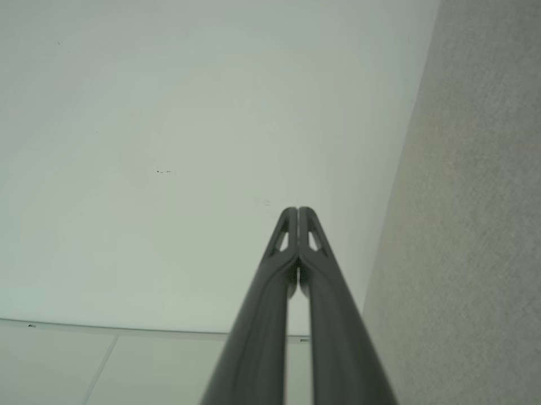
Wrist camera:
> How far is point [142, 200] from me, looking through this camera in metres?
The camera is 0.615 meters from point [142, 200].
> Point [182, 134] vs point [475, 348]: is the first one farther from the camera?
Yes
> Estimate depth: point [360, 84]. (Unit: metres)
Around 0.460 meters.
